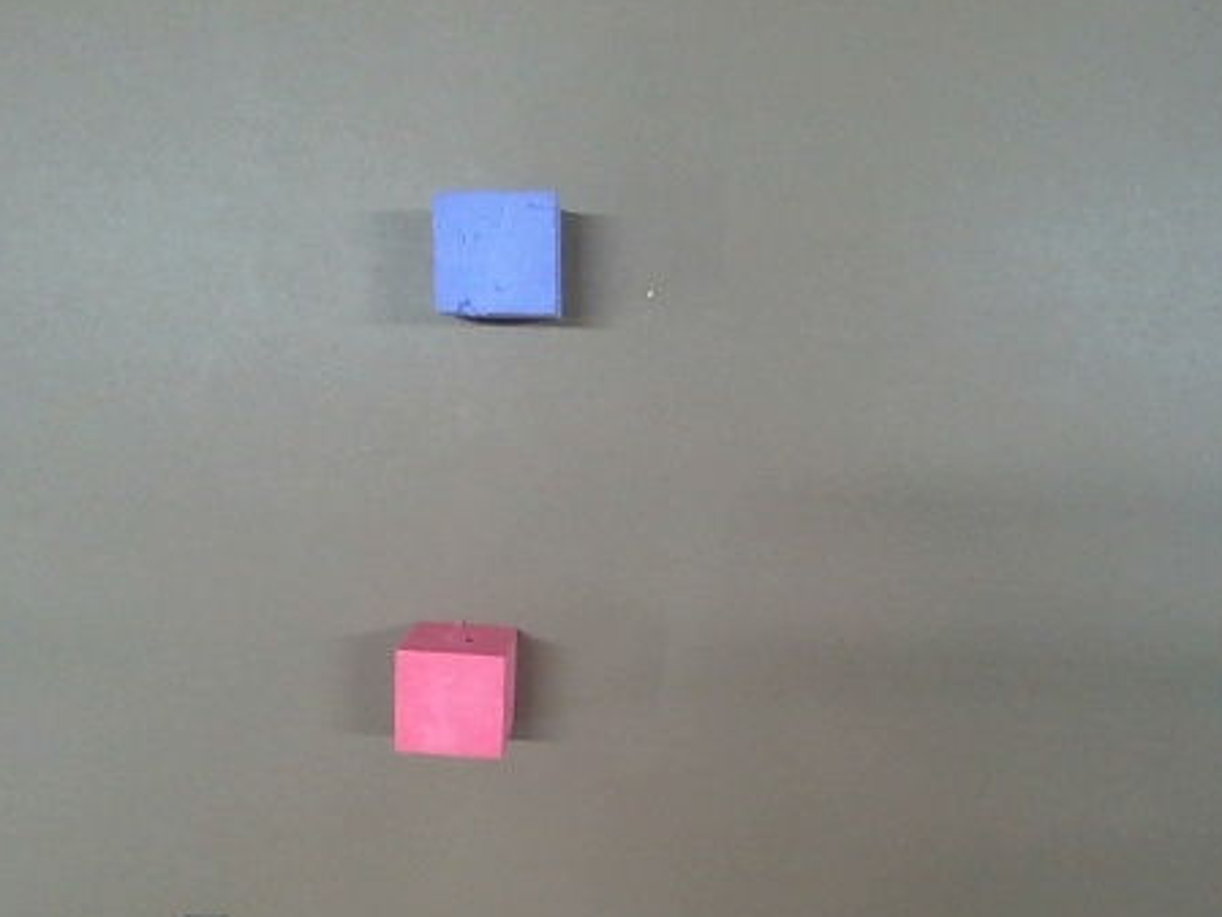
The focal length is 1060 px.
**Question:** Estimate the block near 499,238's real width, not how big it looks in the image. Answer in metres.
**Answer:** 0.061

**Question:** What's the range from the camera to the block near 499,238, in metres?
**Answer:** 0.522

